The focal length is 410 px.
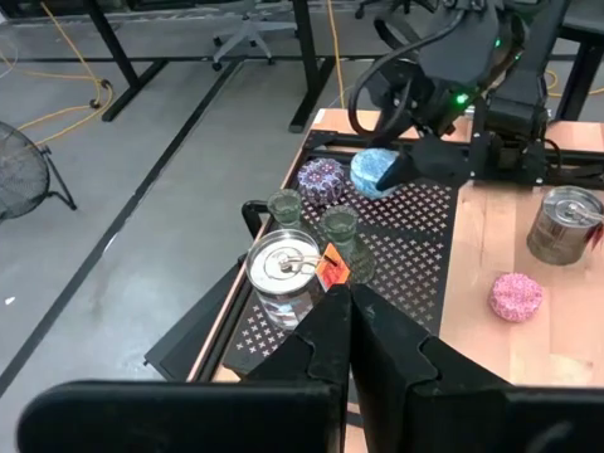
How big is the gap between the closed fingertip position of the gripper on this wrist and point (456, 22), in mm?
308

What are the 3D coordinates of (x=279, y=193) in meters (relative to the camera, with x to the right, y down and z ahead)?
(-0.025, -0.039, 0.474)

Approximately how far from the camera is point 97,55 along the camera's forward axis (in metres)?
3.390

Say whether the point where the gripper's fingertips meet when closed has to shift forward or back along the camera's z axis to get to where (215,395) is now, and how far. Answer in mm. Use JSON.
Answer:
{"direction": "back", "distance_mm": 74}

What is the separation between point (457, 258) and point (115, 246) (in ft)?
5.696

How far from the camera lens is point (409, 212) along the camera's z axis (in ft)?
1.735

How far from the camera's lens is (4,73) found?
11.504ft

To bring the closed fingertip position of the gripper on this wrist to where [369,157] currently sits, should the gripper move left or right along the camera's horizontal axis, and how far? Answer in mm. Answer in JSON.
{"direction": "right", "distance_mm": 73}

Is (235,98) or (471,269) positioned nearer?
(471,269)

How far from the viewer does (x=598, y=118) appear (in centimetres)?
195.2

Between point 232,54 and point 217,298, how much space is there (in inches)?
96.10

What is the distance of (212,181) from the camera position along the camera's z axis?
2135 millimetres

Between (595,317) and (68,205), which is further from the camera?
(68,205)

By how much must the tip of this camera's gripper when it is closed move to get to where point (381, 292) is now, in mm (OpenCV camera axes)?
(79, 55, 354)

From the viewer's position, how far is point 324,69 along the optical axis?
105.29 inches

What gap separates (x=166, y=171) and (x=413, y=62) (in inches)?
80.74

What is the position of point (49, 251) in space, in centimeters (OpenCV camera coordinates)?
(-123.7, 12.1, 199.9)

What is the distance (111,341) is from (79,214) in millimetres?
854

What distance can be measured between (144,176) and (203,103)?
70.1 centimetres

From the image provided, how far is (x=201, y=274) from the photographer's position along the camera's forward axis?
174.4 centimetres

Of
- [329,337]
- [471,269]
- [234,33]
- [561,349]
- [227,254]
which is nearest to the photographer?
[329,337]

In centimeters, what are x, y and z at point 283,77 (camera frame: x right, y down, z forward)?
(-12.1, -98.5, 269.8)

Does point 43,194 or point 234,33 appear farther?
point 234,33

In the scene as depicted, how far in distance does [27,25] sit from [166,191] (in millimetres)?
3428

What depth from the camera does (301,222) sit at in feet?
1.624

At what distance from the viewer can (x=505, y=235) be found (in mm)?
638

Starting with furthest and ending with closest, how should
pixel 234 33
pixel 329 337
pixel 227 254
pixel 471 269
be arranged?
pixel 234 33
pixel 227 254
pixel 471 269
pixel 329 337
